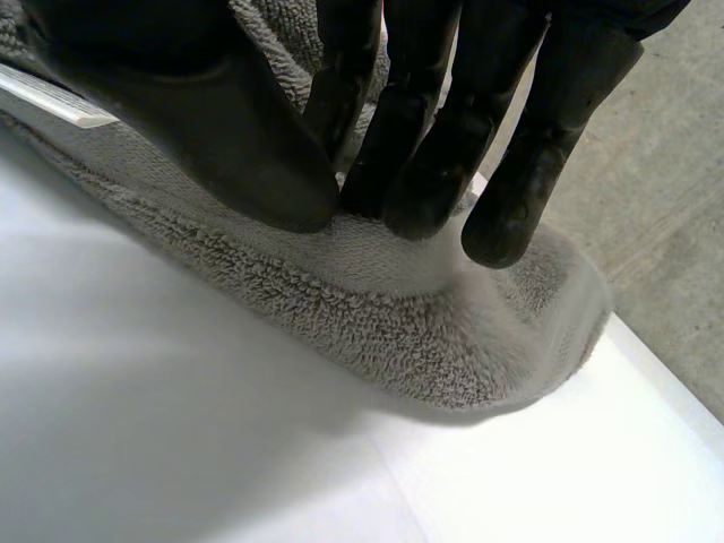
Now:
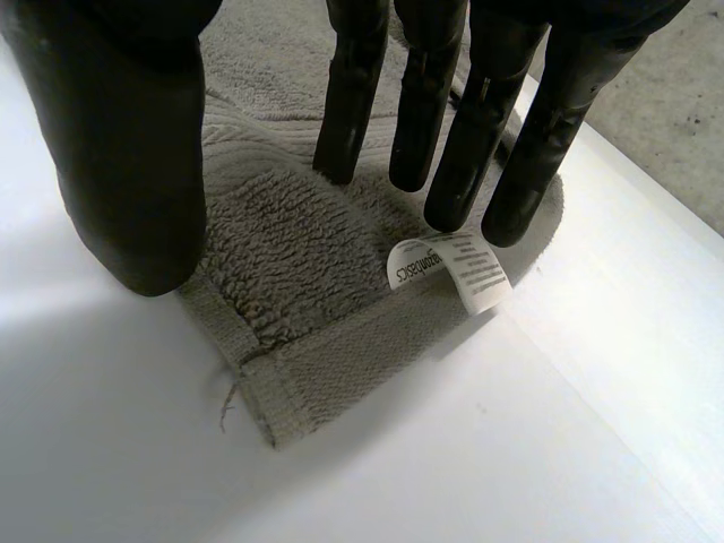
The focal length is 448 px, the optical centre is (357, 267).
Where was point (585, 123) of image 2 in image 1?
[658, 361]
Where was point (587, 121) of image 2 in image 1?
[659, 357]
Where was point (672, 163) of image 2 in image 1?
out of view
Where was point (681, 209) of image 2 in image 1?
out of view
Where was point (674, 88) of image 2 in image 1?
out of view
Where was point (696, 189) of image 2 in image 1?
out of view
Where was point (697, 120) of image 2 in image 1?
out of view
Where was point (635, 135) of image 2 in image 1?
[719, 388]
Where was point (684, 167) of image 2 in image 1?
out of view
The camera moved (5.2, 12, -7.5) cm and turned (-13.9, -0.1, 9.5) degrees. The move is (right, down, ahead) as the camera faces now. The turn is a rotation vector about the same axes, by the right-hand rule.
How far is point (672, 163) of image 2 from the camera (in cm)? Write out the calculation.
In image 1: out of view, so can't triangulate
Estimated depth ≈ 56.6 cm
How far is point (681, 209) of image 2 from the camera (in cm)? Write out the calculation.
In image 1: out of view, so can't triangulate
Estimated depth ≈ 53.9 cm
